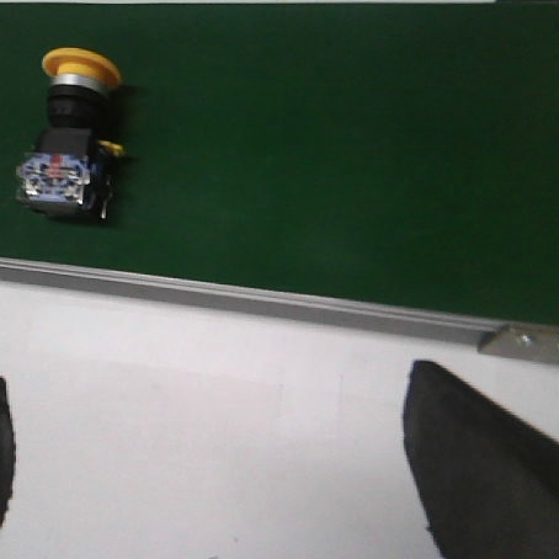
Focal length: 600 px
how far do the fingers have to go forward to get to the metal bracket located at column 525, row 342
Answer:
13.1 centimeters.
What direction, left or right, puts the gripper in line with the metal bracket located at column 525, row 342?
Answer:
I'm going with right.
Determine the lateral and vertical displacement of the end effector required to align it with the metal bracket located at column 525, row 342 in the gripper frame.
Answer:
Shift 13.2 centimeters right and 5.7 centimeters down.
